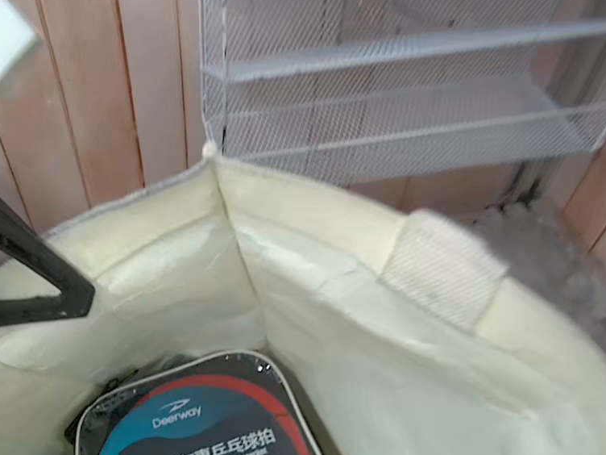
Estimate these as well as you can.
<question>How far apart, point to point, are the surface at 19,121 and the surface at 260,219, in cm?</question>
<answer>about 38.2 cm</answer>
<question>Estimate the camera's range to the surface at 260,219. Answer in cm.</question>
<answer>about 24.9 cm</answer>
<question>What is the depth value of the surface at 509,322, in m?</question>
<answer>about 0.199 m</answer>
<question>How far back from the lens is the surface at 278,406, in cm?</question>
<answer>about 35.1 cm</answer>
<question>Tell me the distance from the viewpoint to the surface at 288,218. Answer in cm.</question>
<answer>about 24.2 cm</answer>
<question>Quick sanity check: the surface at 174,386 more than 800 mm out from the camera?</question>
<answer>no</answer>
